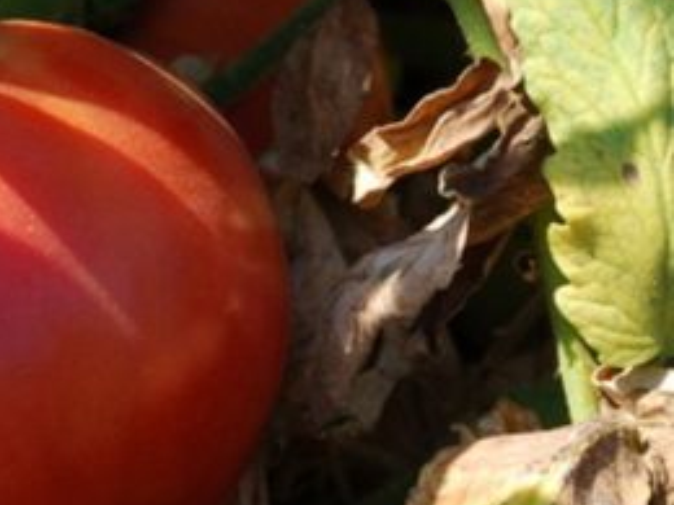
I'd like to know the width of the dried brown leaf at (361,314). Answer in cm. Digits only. 1.9
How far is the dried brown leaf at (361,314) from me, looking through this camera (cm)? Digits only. 54.4
